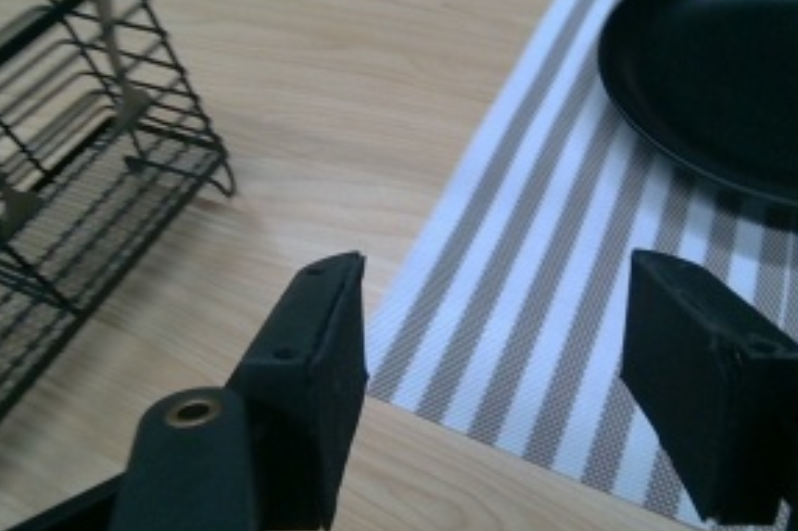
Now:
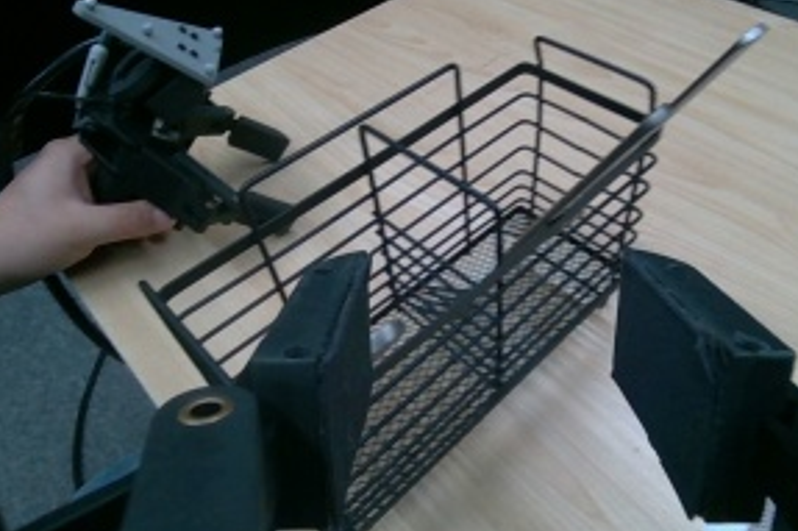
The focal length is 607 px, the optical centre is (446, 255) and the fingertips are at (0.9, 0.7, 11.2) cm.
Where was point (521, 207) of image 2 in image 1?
[109, 117]
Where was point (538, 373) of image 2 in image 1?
[143, 276]
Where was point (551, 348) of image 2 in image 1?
[155, 249]
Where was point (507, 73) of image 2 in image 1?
out of view
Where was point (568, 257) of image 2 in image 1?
[152, 147]
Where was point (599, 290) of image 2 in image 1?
[198, 174]
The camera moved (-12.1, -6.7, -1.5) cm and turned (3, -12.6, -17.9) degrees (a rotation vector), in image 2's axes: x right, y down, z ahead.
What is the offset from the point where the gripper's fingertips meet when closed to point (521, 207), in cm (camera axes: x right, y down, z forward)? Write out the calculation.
Same point in image 1: (109, 117)
Lens distortion: small
Without the rotation = (109, 117) rotated by (-3, 12.6, 17.9) degrees = (315, 91)
Shift in x = 315 - 521 = -206 px
Pixels from centre = 315 - 446 = -131 px
Depth = (focal length * move right - pixels from centre * move ahead) / shift = (607 * (-12.1) - (-131) * (-1.5)) / (-206) = (-7344.7 - 196.5) / (-206) = -7541.2 / (-206) = 36.6 cm
Right of the camera = (x - centre x) * depth / focal length = (521 - 446) * 36.6 / 607 = 4.5 cm
Down from the camera = (y - centre y) * depth / focal length = (207 - 255) * 36.6 / 607 = -2.9 cm
From the fingertips = (right, down, depth) - fingertips = (4.5, -2.9, 36.6) - (0.9, 0.7, 11.2) = (3.6, -3.6, 25.4) cm
Would closing now pinch that exact spot? no
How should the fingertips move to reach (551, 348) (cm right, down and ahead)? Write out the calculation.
Same point in image 1: (155, 249)
Lens distortion: small
Without the rotation = (155, 249) rotated by (-3, 12.6, 17.9) degrees = (314, 217)
Shift in x = 314 - 551 = -237 px
Pixels from centre = 314 - 446 = -132 px
Depth = (focal length * move right - pixels from centre * move ahead) / shift = (607 * (-12.1) - (-132) * (-1.5)) / (-237) = (-7344.7 - 198) / (-237) = -7542.7 / (-237) = 31.8 cm
Right of the camera = (x - centre x) * depth / focal length = (551 - 446) * 31.8 / 607 = 5.5 cm
Down from the camera = (y - centre y) * depth / focal length = (348 - 255) * 31.8 / 607 = 4.9 cm
From the fingertips = (right, down, depth) - fingertips = (5.5, 4.9, 31.8) - (0.9, 0.7, 11.2) = (4.6, 4.2, 20.6) cm
Would closing now pinch that exact spot? no
